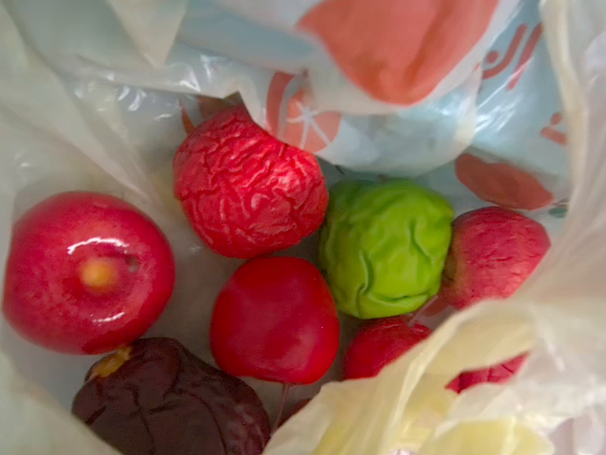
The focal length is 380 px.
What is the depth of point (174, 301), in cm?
18.3
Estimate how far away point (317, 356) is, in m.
0.16
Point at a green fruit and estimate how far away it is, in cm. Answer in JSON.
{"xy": [384, 242], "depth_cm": 16.4}
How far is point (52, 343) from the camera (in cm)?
14.9
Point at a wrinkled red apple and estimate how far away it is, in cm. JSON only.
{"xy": [500, 242], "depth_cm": 17.2}
